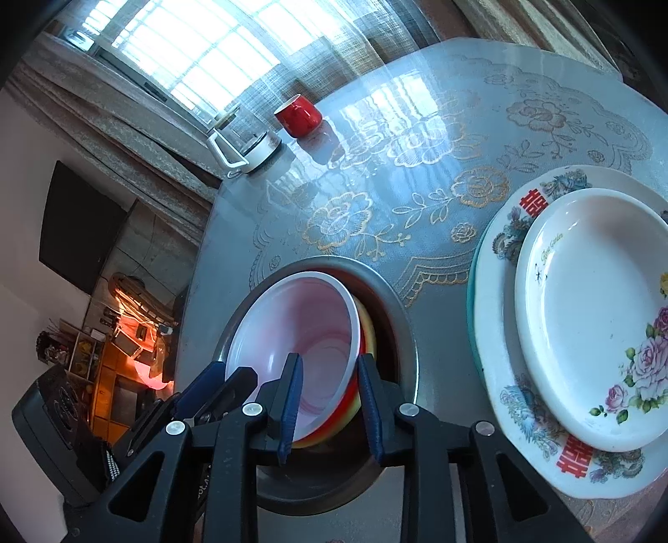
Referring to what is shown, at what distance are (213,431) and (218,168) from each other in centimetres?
108.5

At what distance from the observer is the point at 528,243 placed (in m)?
0.108

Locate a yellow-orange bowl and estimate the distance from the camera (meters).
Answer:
[347,413], 0.120 meters

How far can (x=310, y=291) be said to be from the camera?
0.176 m

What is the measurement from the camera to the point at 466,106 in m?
0.247

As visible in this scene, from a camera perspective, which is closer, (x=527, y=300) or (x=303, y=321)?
(x=527, y=300)

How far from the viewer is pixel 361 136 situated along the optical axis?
35.5 centimetres

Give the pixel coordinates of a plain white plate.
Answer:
(593, 318)

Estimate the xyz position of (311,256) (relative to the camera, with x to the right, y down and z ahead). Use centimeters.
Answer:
(-1.9, -3.8, 27.7)

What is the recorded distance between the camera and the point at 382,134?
0.323 meters

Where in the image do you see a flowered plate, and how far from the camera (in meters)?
(507, 401), 0.086 meters

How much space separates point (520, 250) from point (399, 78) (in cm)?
55.7

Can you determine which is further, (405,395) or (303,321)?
(303,321)

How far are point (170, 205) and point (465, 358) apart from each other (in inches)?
50.77

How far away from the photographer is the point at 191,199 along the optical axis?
3.391 ft

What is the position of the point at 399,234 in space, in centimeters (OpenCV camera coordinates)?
(6.3, -5.0, 21.9)

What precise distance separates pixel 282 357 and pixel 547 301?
19.4 centimetres

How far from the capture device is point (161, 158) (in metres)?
0.752

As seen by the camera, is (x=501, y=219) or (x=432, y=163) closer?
(x=501, y=219)

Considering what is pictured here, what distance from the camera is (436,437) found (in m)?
0.062
